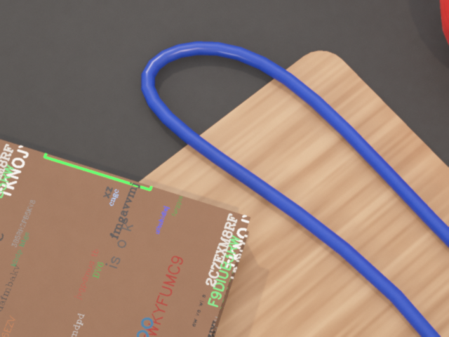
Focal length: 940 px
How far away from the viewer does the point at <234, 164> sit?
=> The point at <234, 164> sits about 0.359 m away.
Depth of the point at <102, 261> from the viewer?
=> 0.331 m, roughly.
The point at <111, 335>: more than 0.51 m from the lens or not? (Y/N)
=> N.
